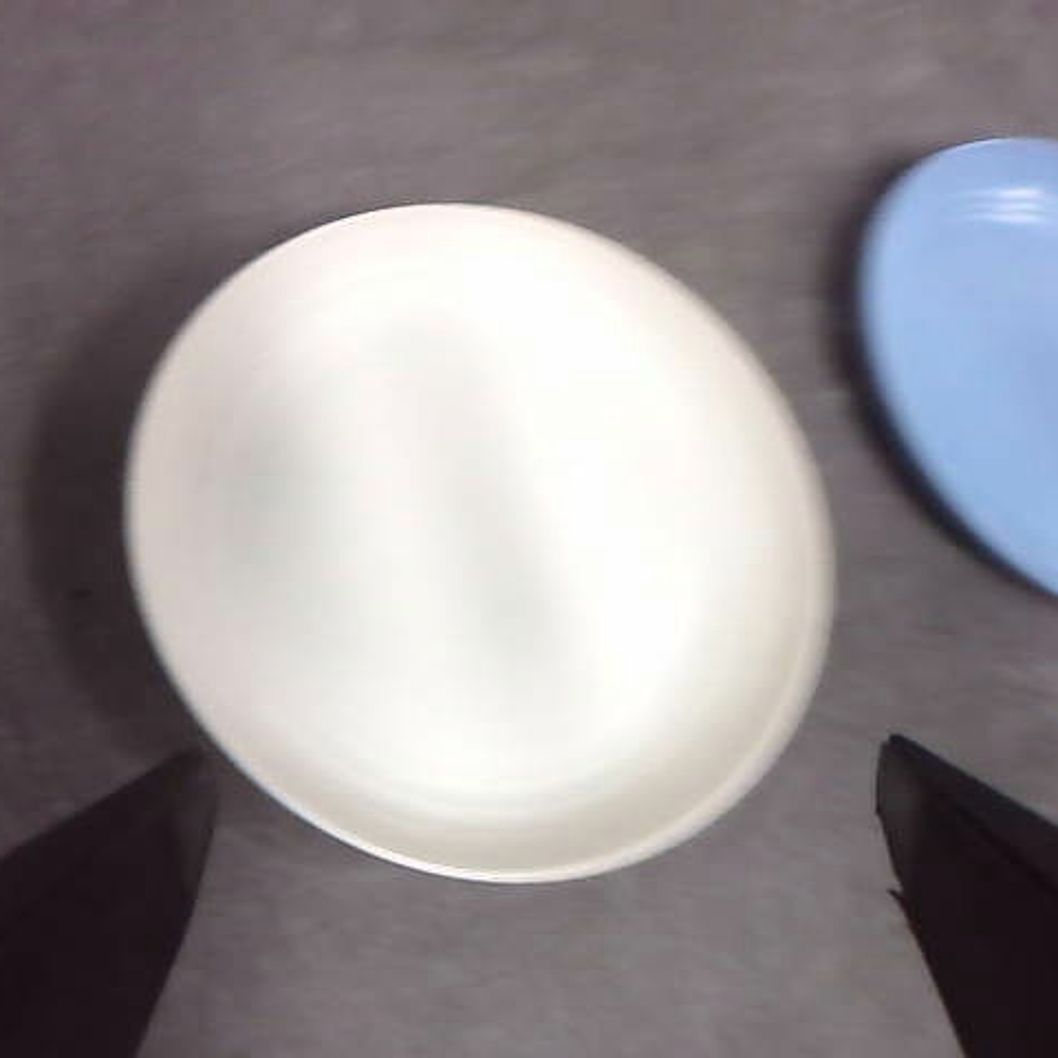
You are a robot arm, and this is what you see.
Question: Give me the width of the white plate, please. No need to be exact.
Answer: 0.21m

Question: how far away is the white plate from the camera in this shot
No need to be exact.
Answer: 0.31m

